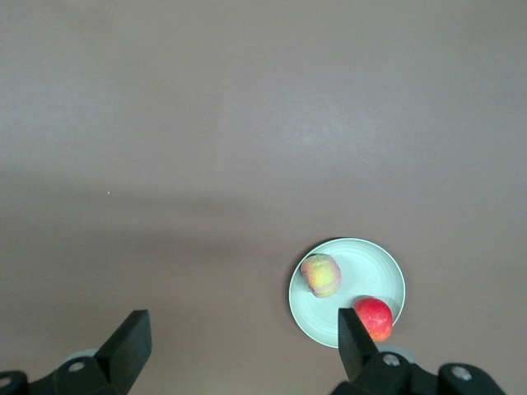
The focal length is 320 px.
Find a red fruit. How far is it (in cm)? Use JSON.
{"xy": [375, 316], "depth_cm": 57.0}
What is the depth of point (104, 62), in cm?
58.9
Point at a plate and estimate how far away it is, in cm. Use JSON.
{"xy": [372, 273], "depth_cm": 62.6}
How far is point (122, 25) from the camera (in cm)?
58.0
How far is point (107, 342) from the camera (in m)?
0.118
